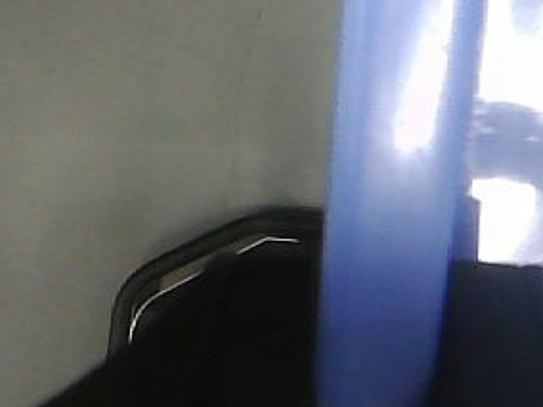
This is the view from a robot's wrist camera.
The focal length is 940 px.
Tell me how far into the scene the surface at <197, 121> sits, measured from the camera.
Answer:
Around 105.3 centimetres.
From the viewpoint of this shot, is the surface at <92, 281> under 60 centimetres away? Write 1 for yes and 0 for no.
Answer:
0
Not the pixel distance, the real one: how far is the surface at <106, 262> from the surface at <461, 247>?
Answer:
Best guess: 96.4 centimetres.
What's the depth of the surface at <100, 323> in this frame?
Answer:
The depth is 110.3 centimetres.
What distance separates the surface at <106, 262> from the camera?
Answer:
Maybe 104.9 centimetres.
